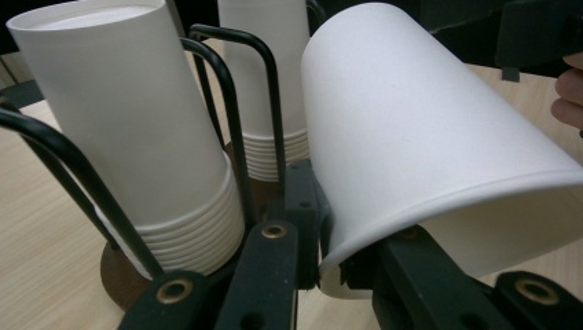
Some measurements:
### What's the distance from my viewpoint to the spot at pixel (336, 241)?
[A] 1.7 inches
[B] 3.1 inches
[B] 3.1 inches

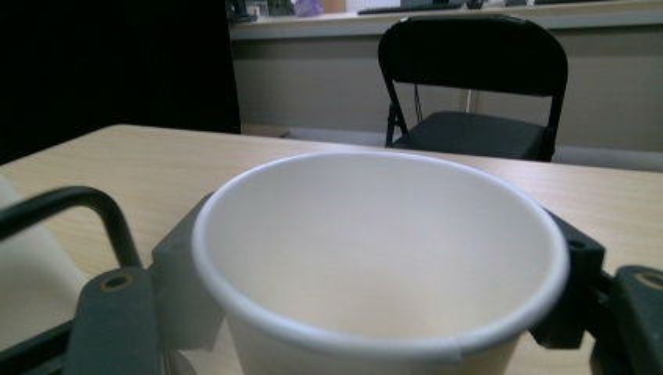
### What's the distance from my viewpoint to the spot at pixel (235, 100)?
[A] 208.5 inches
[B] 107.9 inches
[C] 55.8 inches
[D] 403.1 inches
[C] 55.8 inches

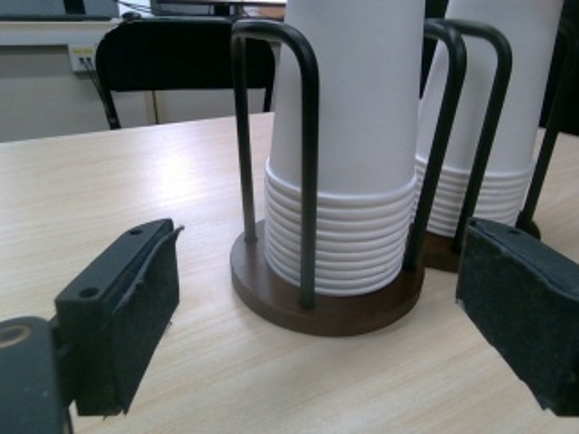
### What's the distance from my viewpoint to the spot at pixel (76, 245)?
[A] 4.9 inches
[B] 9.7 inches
[B] 9.7 inches

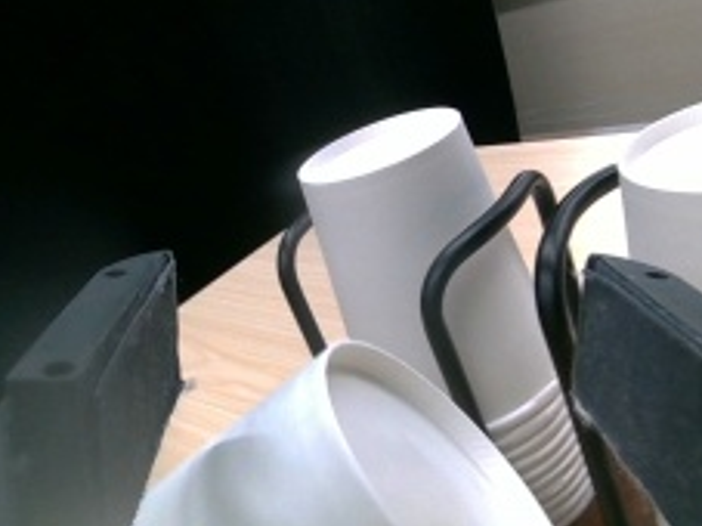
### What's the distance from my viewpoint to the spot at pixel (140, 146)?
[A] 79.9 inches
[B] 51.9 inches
[B] 51.9 inches

